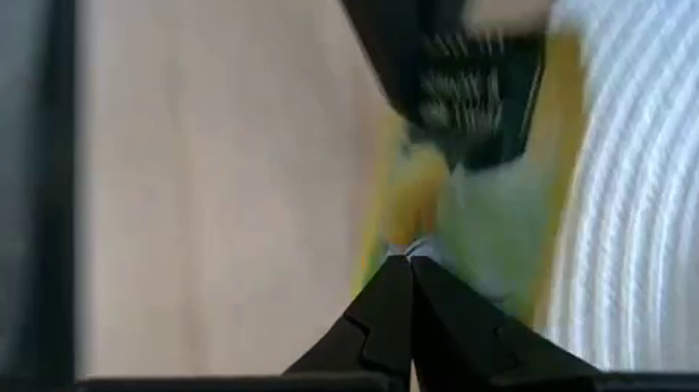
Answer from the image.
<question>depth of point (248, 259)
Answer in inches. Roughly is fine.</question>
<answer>about 6 inches</answer>
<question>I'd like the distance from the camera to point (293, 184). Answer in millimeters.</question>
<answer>about 161 millimeters</answer>
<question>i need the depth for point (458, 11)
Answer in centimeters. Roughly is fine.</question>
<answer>about 11 centimeters</answer>
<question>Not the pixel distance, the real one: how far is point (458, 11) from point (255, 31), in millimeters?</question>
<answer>about 96 millimeters</answer>
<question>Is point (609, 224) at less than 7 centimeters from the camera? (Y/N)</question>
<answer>N</answer>
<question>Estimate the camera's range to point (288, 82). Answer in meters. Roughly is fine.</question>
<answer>about 0.17 meters</answer>
